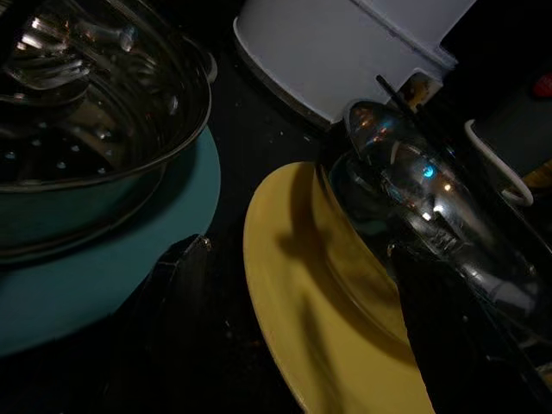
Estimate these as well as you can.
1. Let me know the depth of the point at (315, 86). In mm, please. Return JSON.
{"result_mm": 335}
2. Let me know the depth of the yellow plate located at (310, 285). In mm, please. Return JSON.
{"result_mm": 181}
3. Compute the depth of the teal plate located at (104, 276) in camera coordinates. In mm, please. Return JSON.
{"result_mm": 120}
